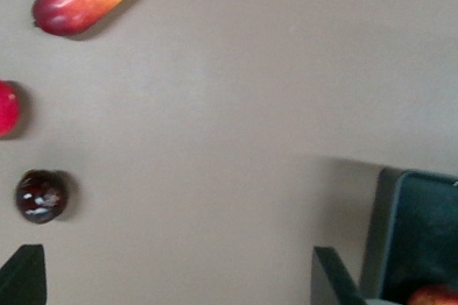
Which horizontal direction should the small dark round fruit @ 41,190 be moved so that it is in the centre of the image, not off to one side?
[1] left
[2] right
2
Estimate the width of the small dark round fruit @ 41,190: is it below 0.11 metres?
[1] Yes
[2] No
1
